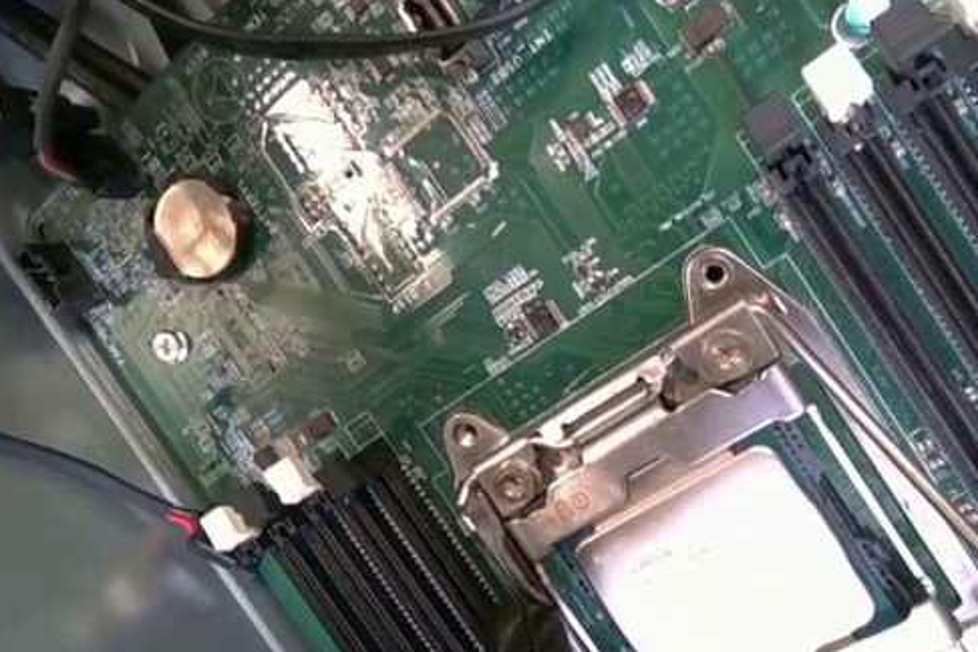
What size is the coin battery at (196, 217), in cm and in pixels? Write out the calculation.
True span: about 2.2 cm
Opposite edges: (172, 181), (232, 272)
Span in pixels = sqrt((232 - 172)^2 + (272 - 181)^2) = 109 px
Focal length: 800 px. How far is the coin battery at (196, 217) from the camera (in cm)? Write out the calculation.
Distance = focal length * true span / span in pixels = 800 * 2.2 / 109 = 16.1 cm
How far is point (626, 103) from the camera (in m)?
0.138
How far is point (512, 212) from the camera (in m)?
0.149
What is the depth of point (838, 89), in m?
0.113
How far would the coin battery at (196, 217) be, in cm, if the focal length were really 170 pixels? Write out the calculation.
Distance = focal length * true span / span in pixels = 170 * 2.2 / 109 = 3.4 cm
